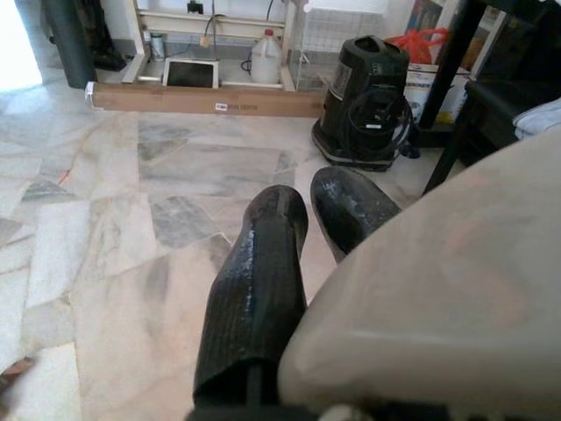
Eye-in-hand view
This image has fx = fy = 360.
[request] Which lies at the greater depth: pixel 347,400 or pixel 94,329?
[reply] pixel 94,329
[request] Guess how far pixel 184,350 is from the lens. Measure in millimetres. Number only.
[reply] 747
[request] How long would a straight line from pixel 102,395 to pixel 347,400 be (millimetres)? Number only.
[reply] 763
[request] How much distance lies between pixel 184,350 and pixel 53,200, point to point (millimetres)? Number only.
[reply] 604
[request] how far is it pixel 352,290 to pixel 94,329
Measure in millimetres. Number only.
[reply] 833
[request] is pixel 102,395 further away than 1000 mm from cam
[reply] no
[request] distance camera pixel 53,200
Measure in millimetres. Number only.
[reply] 1004
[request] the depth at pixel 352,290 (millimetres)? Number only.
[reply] 81
